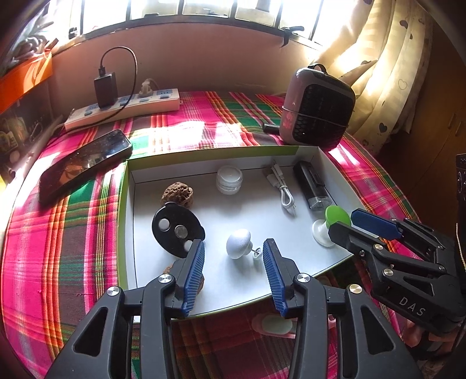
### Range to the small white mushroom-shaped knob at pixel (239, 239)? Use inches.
It's roughly 5.2 inches from the lens.

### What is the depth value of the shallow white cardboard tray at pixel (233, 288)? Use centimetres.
13.0 centimetres, roughly.

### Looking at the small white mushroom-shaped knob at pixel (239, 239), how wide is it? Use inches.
About 0.8 inches, judging by the image.

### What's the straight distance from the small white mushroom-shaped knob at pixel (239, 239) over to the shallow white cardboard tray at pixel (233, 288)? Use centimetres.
Close to 4.1 centimetres.

